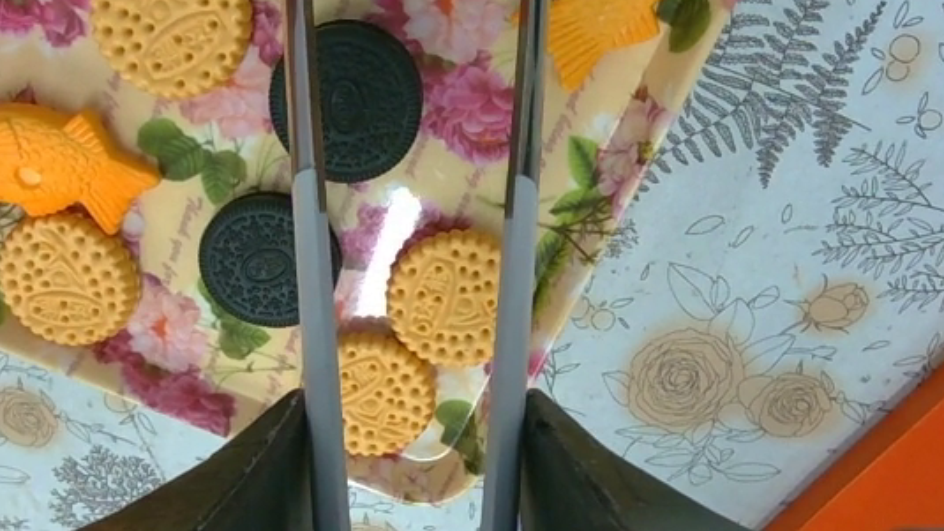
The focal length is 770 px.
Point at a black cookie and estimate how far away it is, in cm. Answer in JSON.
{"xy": [367, 69], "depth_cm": 22.1}
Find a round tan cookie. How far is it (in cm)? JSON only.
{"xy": [172, 11], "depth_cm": 22.0}
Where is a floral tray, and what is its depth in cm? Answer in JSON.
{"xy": [207, 367], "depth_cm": 28.1}
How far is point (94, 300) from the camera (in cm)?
26.0
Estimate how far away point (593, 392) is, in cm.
27.8
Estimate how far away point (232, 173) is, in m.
0.250
